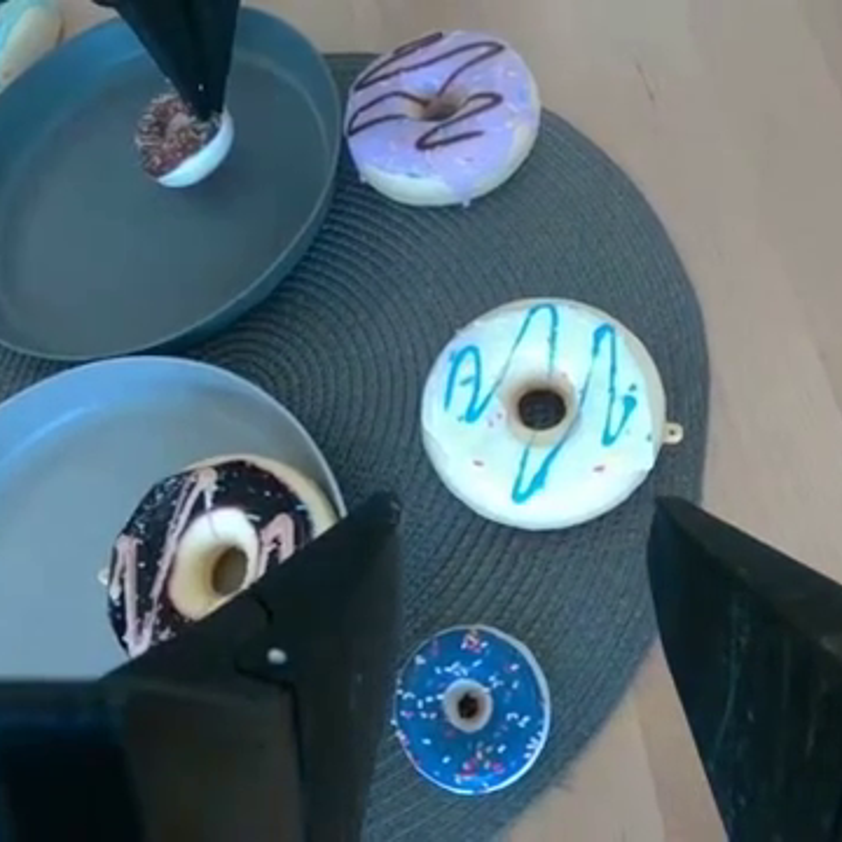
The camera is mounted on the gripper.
Input: If the gripper ignored the item closer to the image's top edge, which of the mini blue donut at 473,691 or the cream-white donut at 546,354 would it pick?
1) the cream-white donut 2) the mini blue donut
Output: 2
Input: Printing this photo line by line beginning at the top, would the mini blue donut at 473,691 start printing earlier than the cream-white donut at 546,354?
1) yes 2) no
Output: 2
